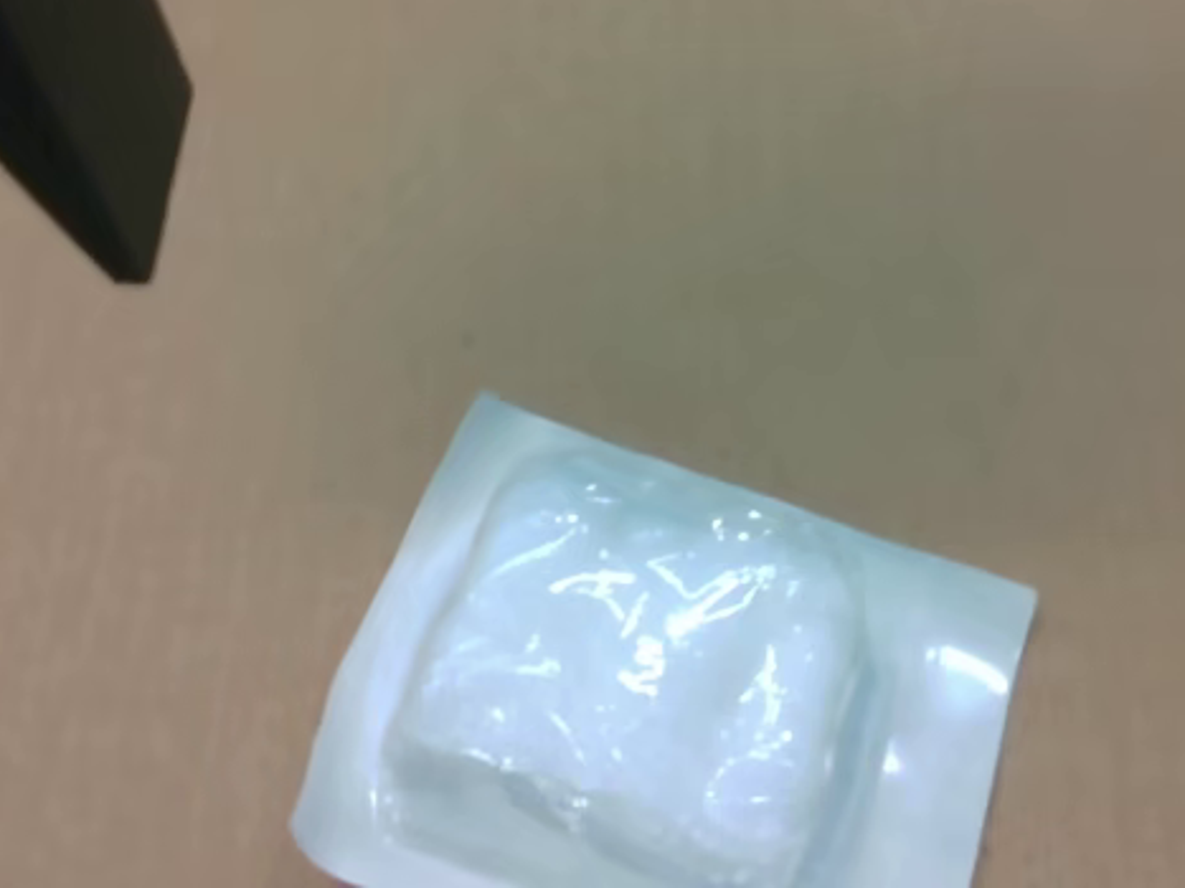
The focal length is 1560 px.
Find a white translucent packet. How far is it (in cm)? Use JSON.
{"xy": [625, 673], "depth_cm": 18.9}
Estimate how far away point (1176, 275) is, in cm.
26.4
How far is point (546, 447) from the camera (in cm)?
22.3
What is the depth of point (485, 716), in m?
0.19
